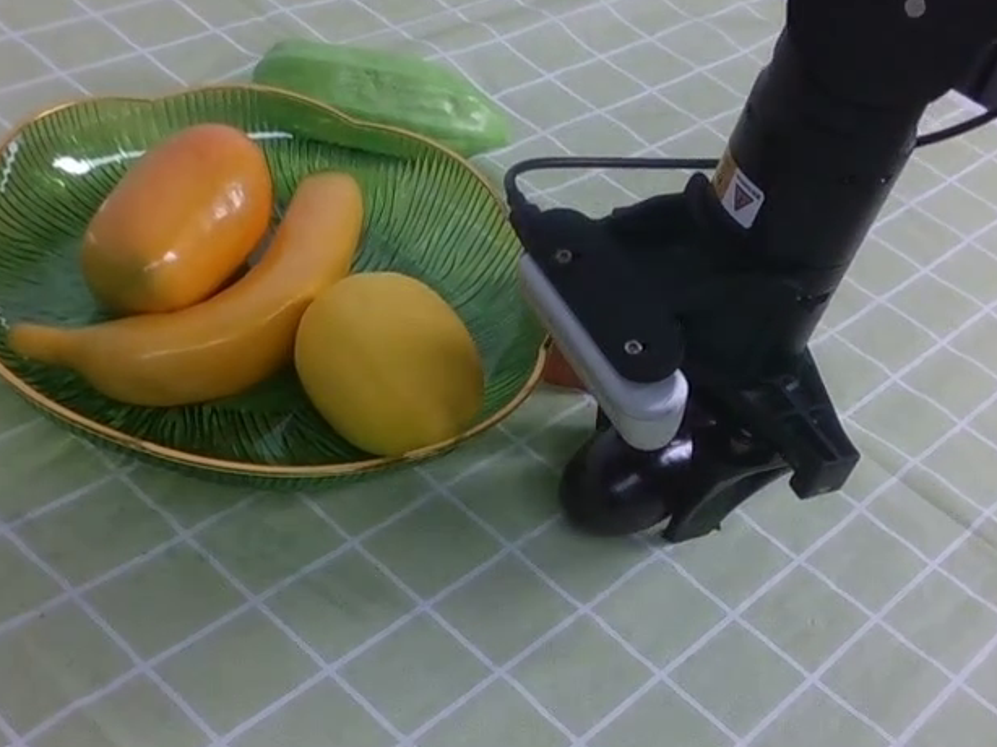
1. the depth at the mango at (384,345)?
It's 0.545 m away.
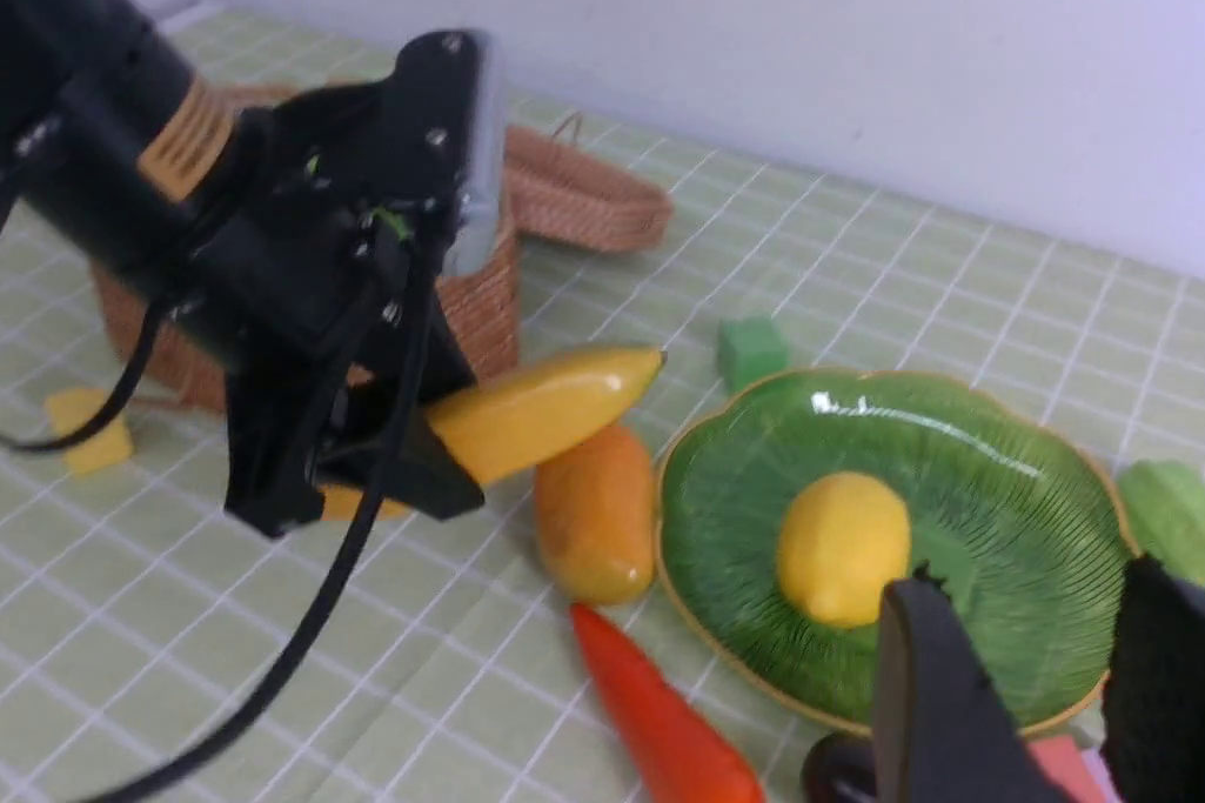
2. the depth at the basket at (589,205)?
It's 0.711 m away.
